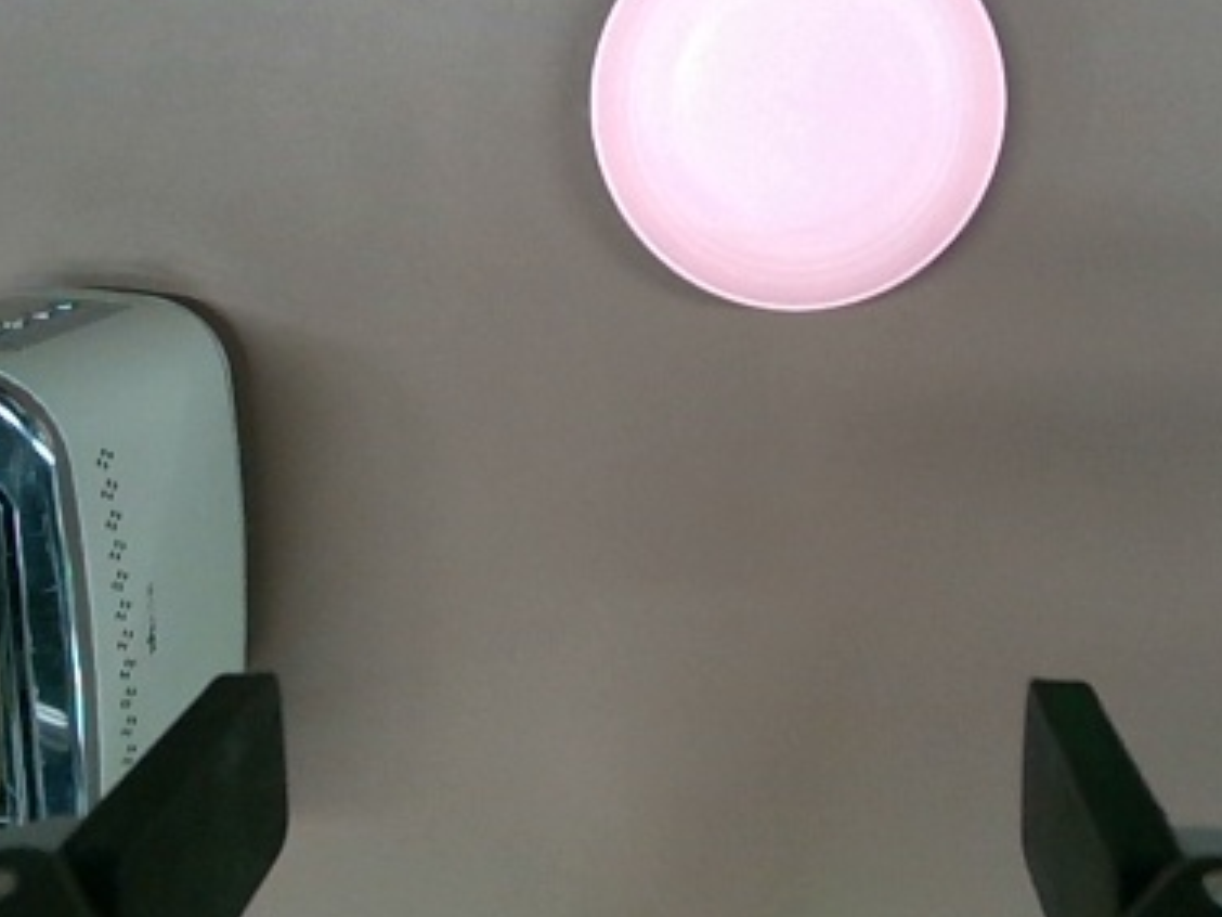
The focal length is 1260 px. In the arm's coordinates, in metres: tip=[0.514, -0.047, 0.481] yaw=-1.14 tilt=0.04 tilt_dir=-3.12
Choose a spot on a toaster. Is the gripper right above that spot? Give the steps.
Toaster: pixel (53, 430)
Spot straight below the gripper: (725, 294)
Gap right in the picture ≈ -0.259 m
Gap up in the picture ≈ -0.029 m
Picture right, in the arm's axes = (cos(yaw), sin(yaw)) = (cos(-1.14), sin(-1.14)) = (0.418, -0.909)
Picture up, in the arm's axes = (-sin(yaw), cos(yaw)) = (0.909, 0.418)
Move = gap right * picture right + gap up * picture up = -0.259 * (0.418, -0.909) + (-0.029) * (0.909, 0.418) = (-0.135, 0.223) m
Target = tip + move = (0.514, -0.047) + (-0.135, 0.223) = (0.379, 0.176) m
Length of the move = sqrt((-0.135)^2 + 0.223^2) = 0.261 m
Lined up (within 0.02 m)? 0.261 >= 0.02, so no
